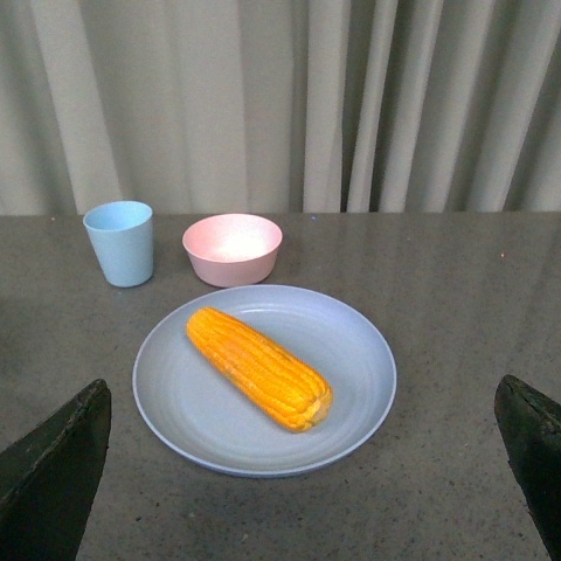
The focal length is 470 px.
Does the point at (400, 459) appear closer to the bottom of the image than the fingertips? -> Yes.
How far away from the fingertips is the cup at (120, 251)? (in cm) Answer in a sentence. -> Measured at the fingertips, my distance to the cup at (120, 251) is 44.7 centimetres.
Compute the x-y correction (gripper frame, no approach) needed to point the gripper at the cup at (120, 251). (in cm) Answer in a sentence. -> The sideways and vertical offset from the gripper's axis to the cup at (120, 251) is 16.6 centimetres to the left and 15.4 centimetres down.
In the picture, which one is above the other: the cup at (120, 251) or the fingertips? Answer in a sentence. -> In the picture, the cup at (120, 251) is above the fingertips.
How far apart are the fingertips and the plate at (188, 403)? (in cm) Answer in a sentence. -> The plate lies roughly 30.5 centimetres from the fingertips.
